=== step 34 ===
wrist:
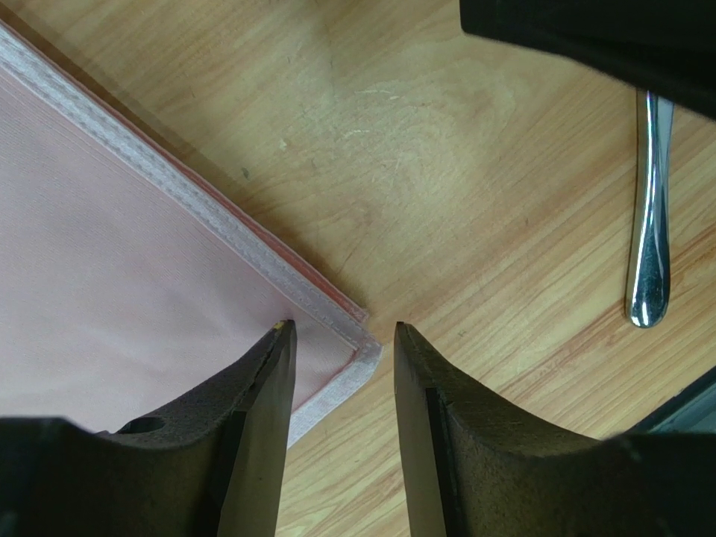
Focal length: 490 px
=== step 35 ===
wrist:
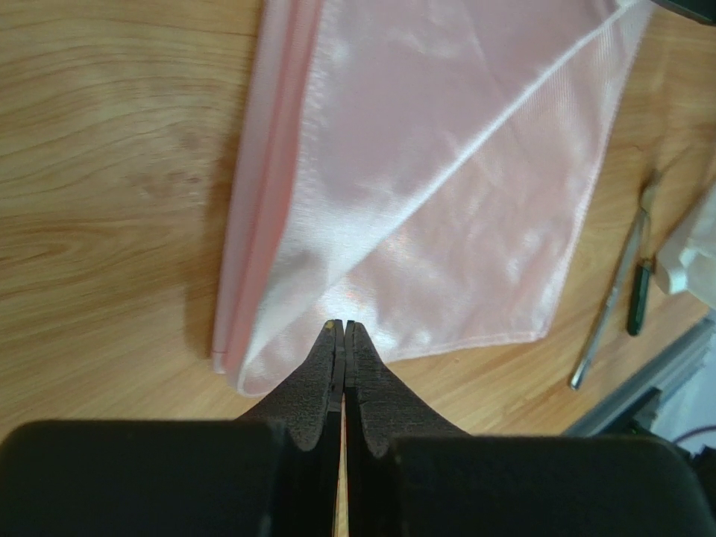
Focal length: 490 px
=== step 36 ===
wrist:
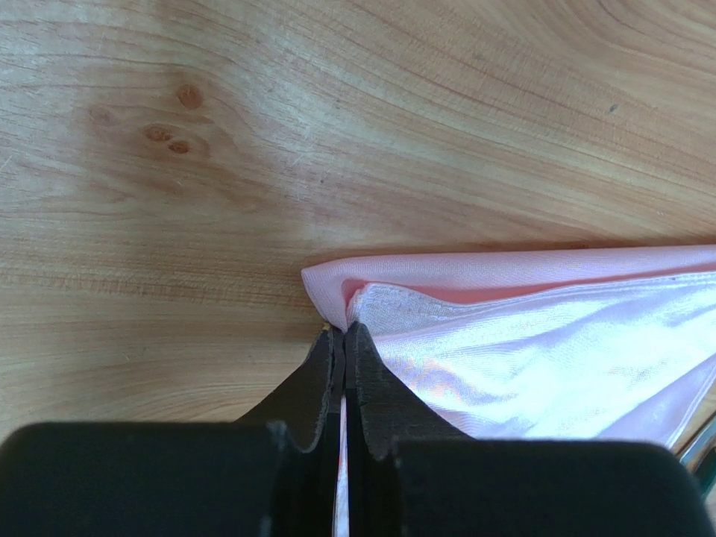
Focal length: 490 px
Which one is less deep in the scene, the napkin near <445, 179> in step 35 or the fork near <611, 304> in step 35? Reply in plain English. It looks like the napkin is nearer.
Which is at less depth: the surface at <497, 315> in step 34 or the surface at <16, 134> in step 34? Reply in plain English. The surface at <16, 134> in step 34 is the nearer one.
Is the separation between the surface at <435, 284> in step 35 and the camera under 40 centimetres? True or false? true
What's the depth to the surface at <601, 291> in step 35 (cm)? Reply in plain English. Roughly 39.0 centimetres from the viewpoint.
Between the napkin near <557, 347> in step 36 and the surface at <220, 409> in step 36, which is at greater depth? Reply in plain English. The napkin near <557, 347> in step 36 is further away.
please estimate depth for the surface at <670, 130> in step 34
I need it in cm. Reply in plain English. 16.9 centimetres or so.
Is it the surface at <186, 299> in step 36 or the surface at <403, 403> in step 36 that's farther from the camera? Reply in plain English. That's the surface at <186, 299> in step 36.
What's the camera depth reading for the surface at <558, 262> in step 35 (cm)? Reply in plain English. Estimated at 31.8 centimetres.
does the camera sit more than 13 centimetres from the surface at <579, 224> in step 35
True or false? true
